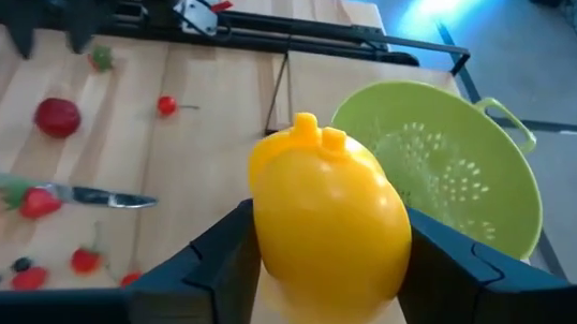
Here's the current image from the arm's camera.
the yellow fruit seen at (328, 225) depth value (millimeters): 75
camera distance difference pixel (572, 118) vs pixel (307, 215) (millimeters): 1970
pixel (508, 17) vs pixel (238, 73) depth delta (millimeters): 2031
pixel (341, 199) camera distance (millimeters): 75
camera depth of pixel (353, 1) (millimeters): 717
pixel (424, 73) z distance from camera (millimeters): 617
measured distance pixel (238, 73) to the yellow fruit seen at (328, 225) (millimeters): 499
